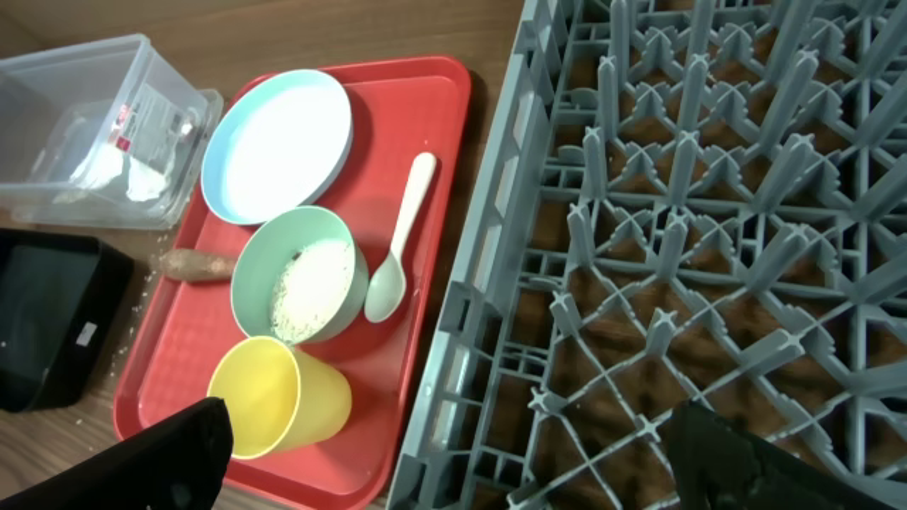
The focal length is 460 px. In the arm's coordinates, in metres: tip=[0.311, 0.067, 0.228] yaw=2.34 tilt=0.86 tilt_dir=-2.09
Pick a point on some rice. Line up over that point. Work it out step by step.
Rice: at (316, 276)
Where the gripper would land: (559, 437)
Gap right in the picture: about -0.198 m
Gap up in the picture: about 0.130 m
Picture right, in the arm's axes = (cos(yaw), sin(yaw)) = (cos(2.34), sin(2.34)) = (-0.696, 0.718)
Picture up, in the arm's axes = (-sin(yaw), cos(yaw)) = (-0.718, -0.696)
Move = gap right * picture right + gap up * picture up = -0.198 * (-0.696, 0.718) + 0.130 * (-0.718, -0.696) = (0.044, -0.233) m
Goal = tip + move = (0.311, 0.067) + (0.044, -0.233) = (0.355, -0.166) m
Length of the move = sqrt(0.044^2 + (-0.233)^2) = 0.237 m
Already lined up (within 0.02 m)? 0.237 >= 0.02, so no
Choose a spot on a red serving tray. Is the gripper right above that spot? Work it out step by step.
Red serving tray: at (407, 92)
Where the gripper would land: (559, 437)
Gap right in the picture: about -0.123 m
Gap up in the picture: about 0.320 m
Picture right, in the arm's axes = (cos(yaw), sin(yaw)) = (cos(2.34), sin(2.34)) = (-0.696, 0.718)
Picture up, in the arm's axes = (-sin(yaw), cos(yaw)) = (-0.718, -0.696)
Move = gap right * picture right + gap up * picture up = -0.123 * (-0.696, 0.718) + 0.320 * (-0.718, -0.696) = (-0.144, -0.311) m
Goal = tip + move = (0.311, 0.067) + (-0.144, -0.311) = (0.167, -0.244) m
Length of the move = sqrt((-0.144)^2 + (-0.311)^2) = 0.343 m
Lined up (within 0.02 m)? 0.343 >= 0.02, so no
